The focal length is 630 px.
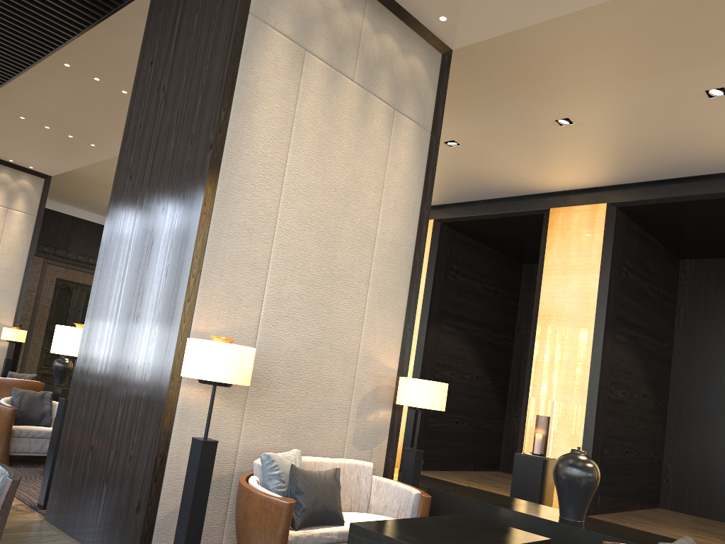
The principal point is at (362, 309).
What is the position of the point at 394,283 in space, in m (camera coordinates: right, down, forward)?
(0.26, -0.20, 4.98)

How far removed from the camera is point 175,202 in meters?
3.87

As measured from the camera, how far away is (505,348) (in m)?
12.2

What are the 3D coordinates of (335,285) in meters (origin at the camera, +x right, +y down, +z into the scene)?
(-0.19, -0.17, 4.50)

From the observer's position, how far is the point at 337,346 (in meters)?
4.53

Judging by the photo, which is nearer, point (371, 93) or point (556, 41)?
point (371, 93)

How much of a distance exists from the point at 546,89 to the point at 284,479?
4.72m

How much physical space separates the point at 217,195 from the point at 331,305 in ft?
3.84

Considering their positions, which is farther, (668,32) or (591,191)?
(591,191)

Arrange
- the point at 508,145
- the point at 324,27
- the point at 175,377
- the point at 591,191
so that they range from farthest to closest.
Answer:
the point at 591,191 → the point at 508,145 → the point at 324,27 → the point at 175,377

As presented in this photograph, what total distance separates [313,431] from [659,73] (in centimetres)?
446

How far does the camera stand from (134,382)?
149 inches

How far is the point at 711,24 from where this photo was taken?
16.1 feet

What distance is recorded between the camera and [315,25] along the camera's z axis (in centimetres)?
430

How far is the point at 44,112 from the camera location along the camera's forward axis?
27.5 ft

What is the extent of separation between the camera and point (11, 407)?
5758 mm

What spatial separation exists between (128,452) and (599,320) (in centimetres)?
657

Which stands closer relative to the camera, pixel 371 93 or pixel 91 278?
pixel 371 93

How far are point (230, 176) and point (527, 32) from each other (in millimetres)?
3132

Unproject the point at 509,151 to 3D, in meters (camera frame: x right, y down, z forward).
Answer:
(1.85, -1.99, 7.89)

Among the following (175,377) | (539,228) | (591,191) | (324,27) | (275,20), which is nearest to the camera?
(175,377)

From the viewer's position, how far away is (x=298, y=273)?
13.9ft

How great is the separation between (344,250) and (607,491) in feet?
19.8
